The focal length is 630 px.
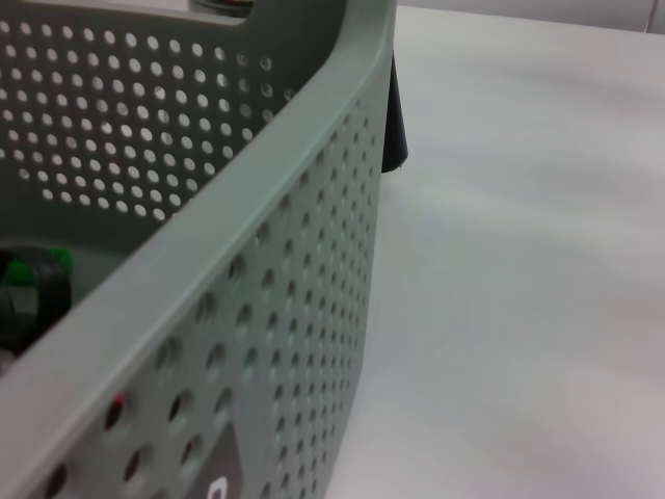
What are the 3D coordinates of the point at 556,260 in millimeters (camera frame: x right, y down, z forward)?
(122, 3, 336)

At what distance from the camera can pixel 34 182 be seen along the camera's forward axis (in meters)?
0.309

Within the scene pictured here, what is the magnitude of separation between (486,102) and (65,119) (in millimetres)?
331

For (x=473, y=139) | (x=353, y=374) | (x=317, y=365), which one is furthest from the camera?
(x=473, y=139)

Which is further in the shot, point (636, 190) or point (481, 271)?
point (636, 190)

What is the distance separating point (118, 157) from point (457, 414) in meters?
0.185

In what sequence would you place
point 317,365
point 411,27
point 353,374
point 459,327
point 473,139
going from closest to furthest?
point 317,365
point 353,374
point 459,327
point 473,139
point 411,27

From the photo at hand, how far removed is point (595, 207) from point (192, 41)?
0.840 feet

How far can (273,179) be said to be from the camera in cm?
9.2

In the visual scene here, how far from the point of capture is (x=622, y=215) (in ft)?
1.221

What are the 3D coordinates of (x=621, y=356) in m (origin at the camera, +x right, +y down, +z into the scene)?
(0.130, 0.045, 0.280)

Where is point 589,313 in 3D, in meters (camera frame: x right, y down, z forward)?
(0.125, 0.028, 0.303)

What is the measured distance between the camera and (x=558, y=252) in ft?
1.124

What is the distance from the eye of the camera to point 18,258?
0.182m

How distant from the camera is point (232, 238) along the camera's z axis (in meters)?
0.080

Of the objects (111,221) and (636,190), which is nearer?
(111,221)

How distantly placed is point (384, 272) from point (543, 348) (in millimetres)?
86

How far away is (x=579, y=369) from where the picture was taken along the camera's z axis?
273mm

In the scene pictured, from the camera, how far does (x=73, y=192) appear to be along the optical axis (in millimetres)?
307

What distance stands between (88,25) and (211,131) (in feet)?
0.207

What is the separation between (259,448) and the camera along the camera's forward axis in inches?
5.06

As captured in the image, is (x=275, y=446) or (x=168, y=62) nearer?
(x=275, y=446)

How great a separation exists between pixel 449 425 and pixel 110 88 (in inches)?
7.73
